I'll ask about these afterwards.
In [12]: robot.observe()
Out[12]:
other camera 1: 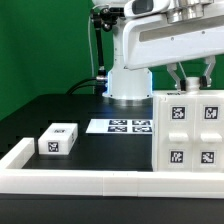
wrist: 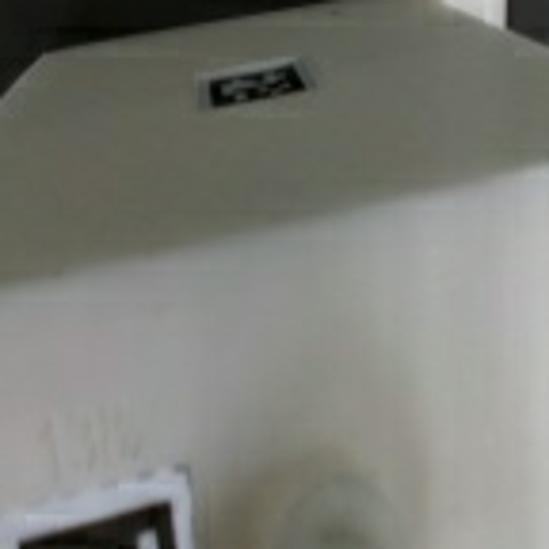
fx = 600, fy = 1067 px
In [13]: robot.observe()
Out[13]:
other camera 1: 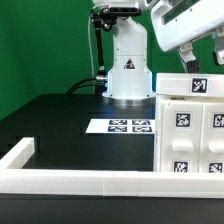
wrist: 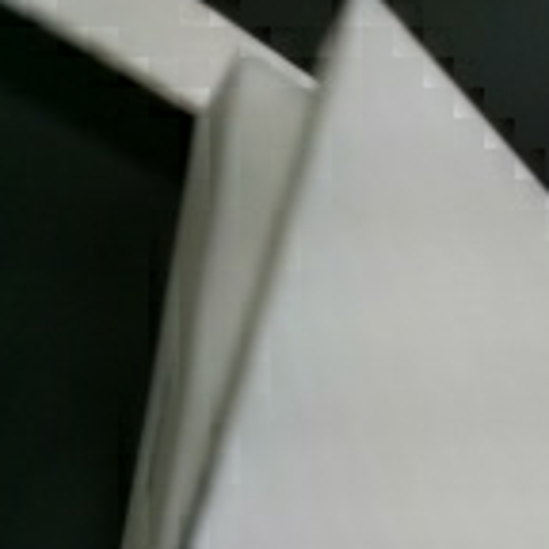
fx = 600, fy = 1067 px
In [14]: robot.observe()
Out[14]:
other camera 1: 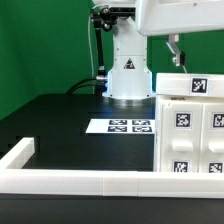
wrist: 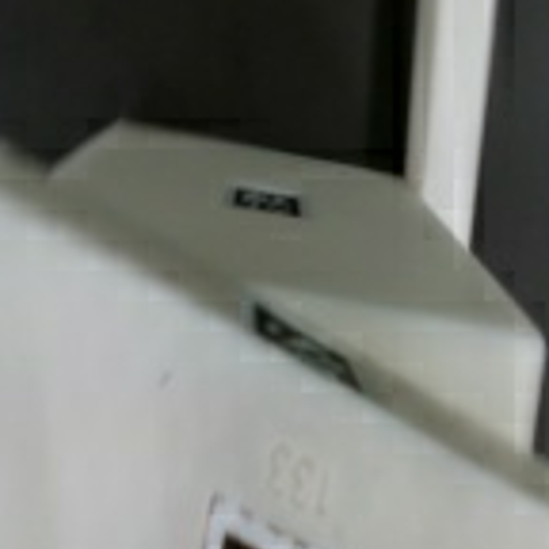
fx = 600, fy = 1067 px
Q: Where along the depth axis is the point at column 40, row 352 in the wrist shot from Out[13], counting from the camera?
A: 10in
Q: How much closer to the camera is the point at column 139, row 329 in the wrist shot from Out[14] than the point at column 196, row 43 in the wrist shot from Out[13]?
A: 5in
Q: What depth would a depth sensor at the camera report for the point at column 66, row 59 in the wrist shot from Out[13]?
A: 9in
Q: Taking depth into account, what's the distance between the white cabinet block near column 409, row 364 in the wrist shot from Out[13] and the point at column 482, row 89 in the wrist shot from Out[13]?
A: 8in
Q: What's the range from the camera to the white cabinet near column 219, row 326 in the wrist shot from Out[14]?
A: 4in
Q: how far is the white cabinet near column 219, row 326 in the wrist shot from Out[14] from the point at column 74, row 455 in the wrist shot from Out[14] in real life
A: 1in
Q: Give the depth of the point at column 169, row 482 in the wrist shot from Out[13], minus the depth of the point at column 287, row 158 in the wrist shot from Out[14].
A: -6in
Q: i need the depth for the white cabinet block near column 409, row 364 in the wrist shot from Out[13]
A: 4in
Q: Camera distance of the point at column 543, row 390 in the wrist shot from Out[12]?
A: 3in
